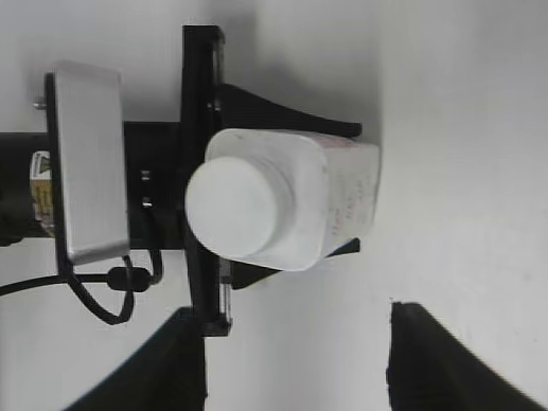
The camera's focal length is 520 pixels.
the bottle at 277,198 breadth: 5.7 cm
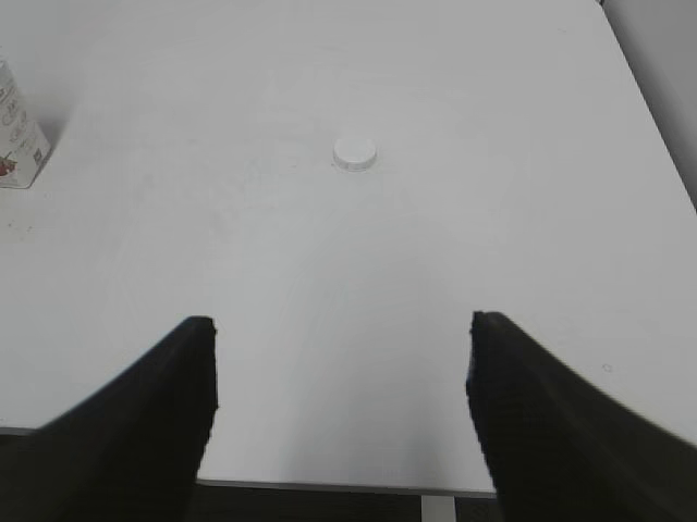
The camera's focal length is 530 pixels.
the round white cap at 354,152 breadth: 3.6 cm
